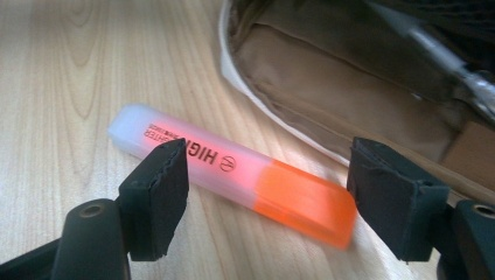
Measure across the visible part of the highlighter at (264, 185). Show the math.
True span ~ 11.6 cm
Edge pixels: (112, 123), (353, 222)
Span in pixels = sqrt((353 - 112)**2 + (222 - 123)**2) = 261 px
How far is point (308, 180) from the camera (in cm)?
10.3
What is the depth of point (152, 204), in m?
0.064
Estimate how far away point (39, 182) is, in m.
0.127
